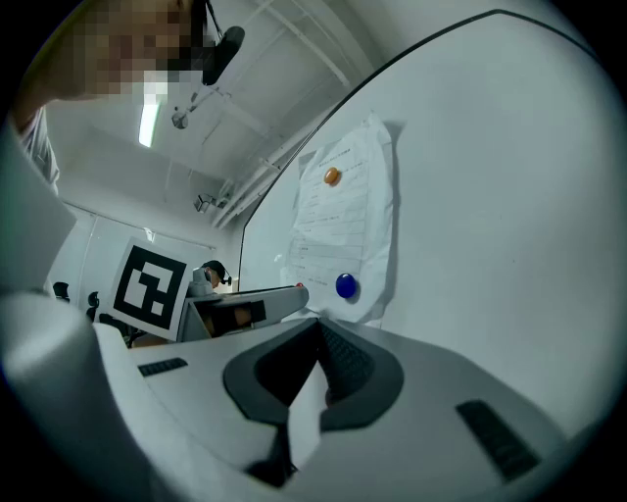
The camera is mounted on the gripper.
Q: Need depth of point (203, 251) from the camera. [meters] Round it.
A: 2.57 meters.
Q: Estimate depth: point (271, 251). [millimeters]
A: 380 millimeters.
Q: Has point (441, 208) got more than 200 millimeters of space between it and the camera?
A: No.
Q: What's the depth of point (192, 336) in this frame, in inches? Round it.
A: 3 inches.
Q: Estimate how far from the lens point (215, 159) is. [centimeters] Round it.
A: 227 centimeters.
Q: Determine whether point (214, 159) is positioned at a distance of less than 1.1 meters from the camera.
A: No.
